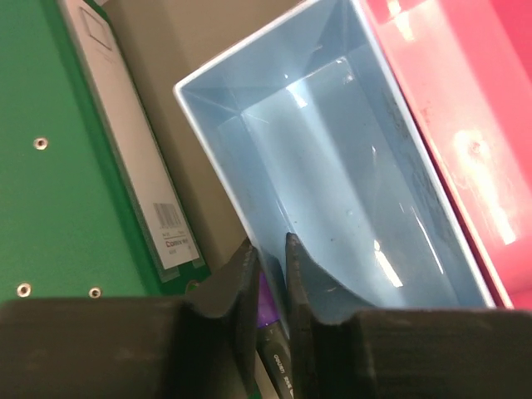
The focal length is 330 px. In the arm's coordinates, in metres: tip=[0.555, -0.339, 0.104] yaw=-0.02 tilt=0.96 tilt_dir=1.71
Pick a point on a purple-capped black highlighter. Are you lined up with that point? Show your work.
Purple-capped black highlighter: pixel (272, 342)
Where the gripper would land, going straight down: (274, 241)
Gap right in the image ≈ -0.017 m
Gap up in the image ≈ -0.071 m
Image right, in the arm's axes = (cos(yaw), sin(yaw)) = (cos(-0.02), sin(-0.02)) = (1.000, -0.020)
Image up, in the arm's axes = (-sin(yaw), cos(yaw)) = (0.020, 1.000)
Move = gap right × image right + gap up × image up = -0.017 × (1.000, -0.020) + (-0.071) × (0.020, 1.000) = (-0.018, -0.071) m
Target = tip + move = (0.555, -0.339) + (-0.018, -0.071) = (0.537, -0.410) m
Distance to move = √((-0.018)² + (-0.071)²) = 0.073 m
Lined up (within 0.02 m)? 0.073 ≥ 0.02, so no
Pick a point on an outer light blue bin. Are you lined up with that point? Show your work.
Outer light blue bin: pixel (300, 118)
Where the gripper would land, going straight down: (274, 241)
Gap right in the image ≈ 0.005 m
Gap up in the image ≈ 0.076 m
Image right, in the arm's axes = (cos(yaw), sin(yaw)) = (cos(-0.02), sin(-0.02)) = (1.000, -0.020)
Image up, in the arm's axes = (-sin(yaw), cos(yaw)) = (0.020, 1.000)
Move = gap right × image right + gap up × image up = 0.005 × (1.000, -0.020) + 0.076 × (0.020, 1.000) = (0.007, 0.076) m
Target = tip + move = (0.555, -0.339) + (0.007, 0.076) = (0.562, -0.263) m
Distance to move = √(0.007² + 0.076²) = 0.076 m
Lined up (within 0.02 m)? 0.076 ≥ 0.02, so no
